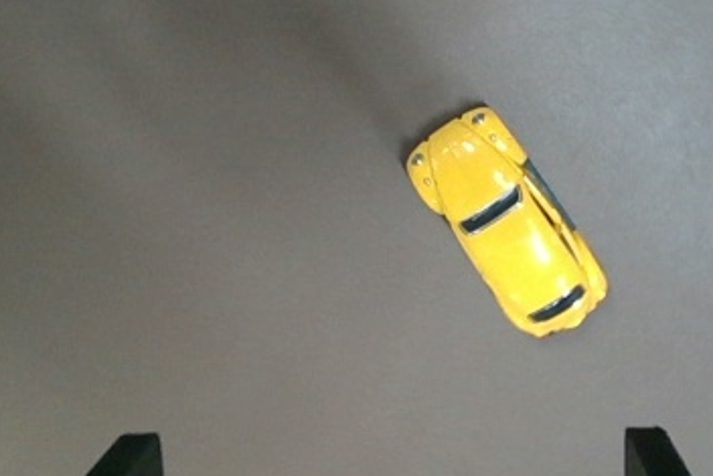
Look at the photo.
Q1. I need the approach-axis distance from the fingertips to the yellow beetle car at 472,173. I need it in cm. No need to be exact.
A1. About 14 cm along the axis.

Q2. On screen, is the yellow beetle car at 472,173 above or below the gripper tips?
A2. In the photo, the yellow beetle car at 472,173 is above the gripper tips.

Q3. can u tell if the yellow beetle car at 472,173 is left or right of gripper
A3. Right, I think.

